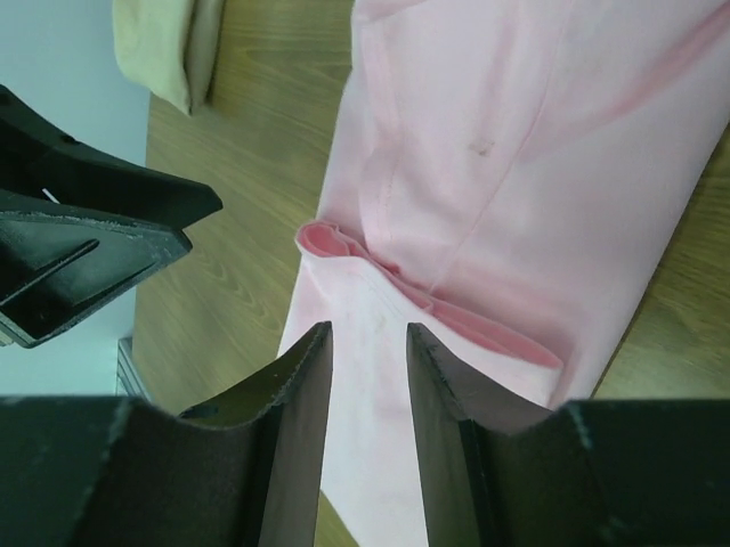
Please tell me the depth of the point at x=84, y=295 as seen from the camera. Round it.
20 centimetres.
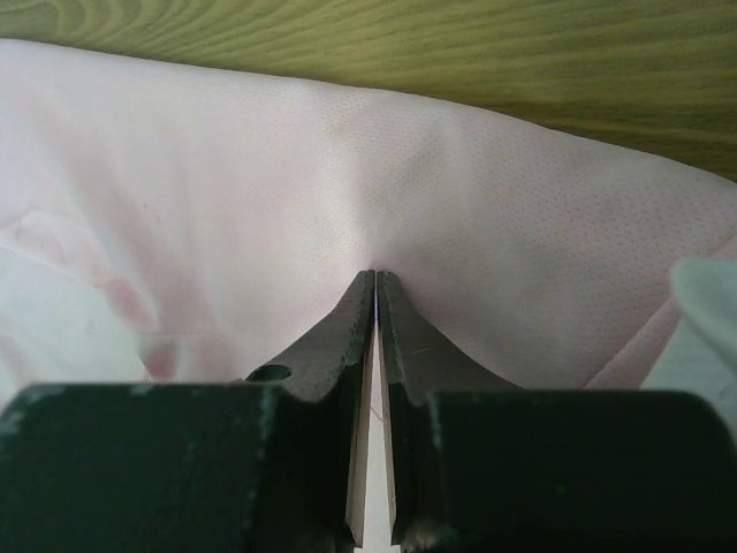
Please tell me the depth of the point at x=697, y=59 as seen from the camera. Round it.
10 centimetres.
